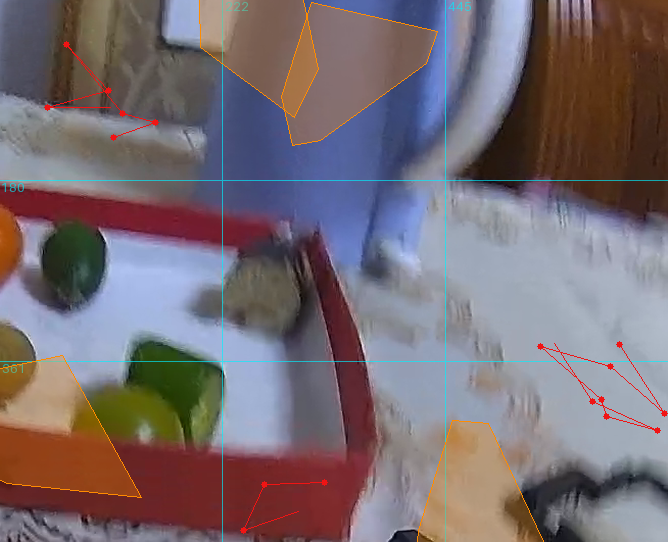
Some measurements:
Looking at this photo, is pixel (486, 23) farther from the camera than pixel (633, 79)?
No
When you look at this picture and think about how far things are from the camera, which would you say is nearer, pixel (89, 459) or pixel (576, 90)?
pixel (89, 459)
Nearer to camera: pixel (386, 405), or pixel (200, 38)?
pixel (386, 405)
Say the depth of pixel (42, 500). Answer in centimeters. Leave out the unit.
19.3
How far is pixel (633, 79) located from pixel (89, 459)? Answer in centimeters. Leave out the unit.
110.0
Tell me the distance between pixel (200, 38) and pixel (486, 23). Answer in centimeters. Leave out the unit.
60.7
